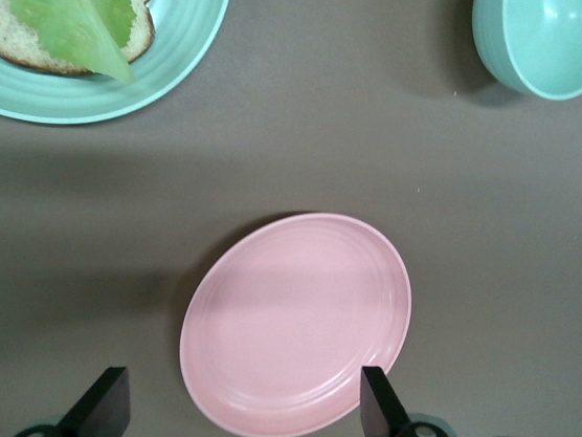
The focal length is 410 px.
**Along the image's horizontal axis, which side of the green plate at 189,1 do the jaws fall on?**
right

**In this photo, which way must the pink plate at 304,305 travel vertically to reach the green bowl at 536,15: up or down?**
up

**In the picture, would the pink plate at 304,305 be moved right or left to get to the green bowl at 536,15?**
right

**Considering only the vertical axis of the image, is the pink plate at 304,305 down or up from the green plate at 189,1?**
down

